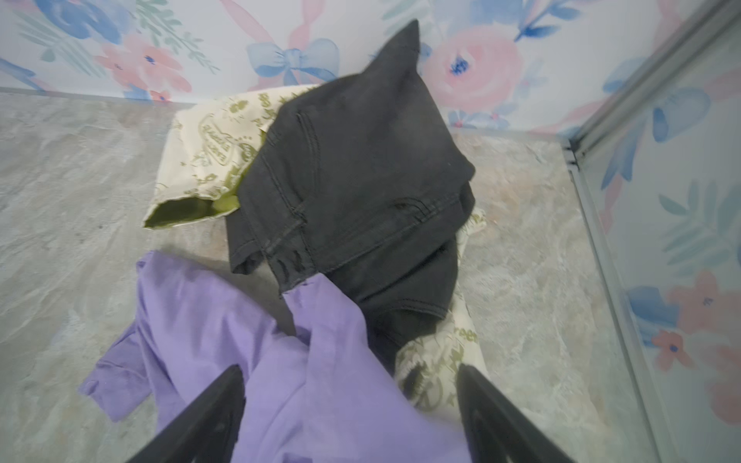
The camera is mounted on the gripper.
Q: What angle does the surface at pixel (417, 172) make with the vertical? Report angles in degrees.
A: 68
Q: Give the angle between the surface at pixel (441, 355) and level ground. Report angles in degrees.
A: 8
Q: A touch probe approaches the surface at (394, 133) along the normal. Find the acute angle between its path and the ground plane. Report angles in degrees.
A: 78
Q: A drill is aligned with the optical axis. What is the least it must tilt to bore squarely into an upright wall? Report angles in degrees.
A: 65
